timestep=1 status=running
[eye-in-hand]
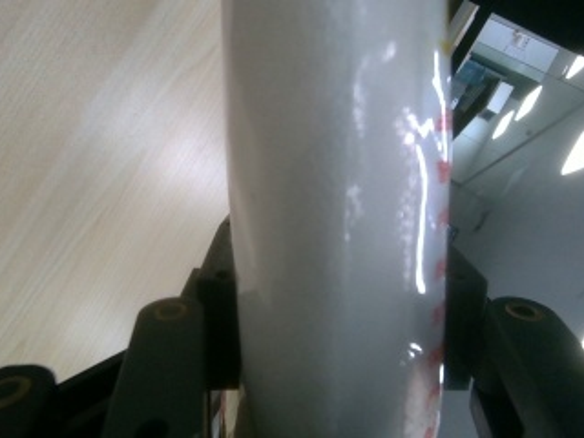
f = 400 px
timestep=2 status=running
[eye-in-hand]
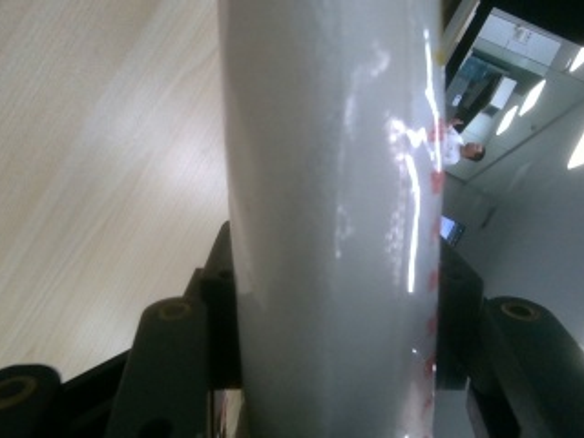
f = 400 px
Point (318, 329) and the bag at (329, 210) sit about 1.9cm from each other.
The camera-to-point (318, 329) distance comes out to 6.3cm.
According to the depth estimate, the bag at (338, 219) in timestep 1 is 6.0cm from the camera.
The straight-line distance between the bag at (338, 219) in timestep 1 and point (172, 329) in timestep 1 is 3.5cm.
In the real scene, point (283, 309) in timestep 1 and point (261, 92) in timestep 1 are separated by 3.4cm, point to point.
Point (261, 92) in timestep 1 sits 5.9cm from the camera.
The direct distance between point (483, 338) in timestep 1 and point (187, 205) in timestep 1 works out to 30.5cm.
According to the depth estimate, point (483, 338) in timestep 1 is 7.6cm from the camera.
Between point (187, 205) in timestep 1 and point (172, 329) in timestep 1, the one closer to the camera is point (172, 329) in timestep 1.
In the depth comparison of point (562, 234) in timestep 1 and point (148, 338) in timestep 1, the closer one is point (148, 338) in timestep 1.
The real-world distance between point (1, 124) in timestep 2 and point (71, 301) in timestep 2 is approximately 15.5cm.
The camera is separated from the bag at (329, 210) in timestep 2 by 5.9cm.
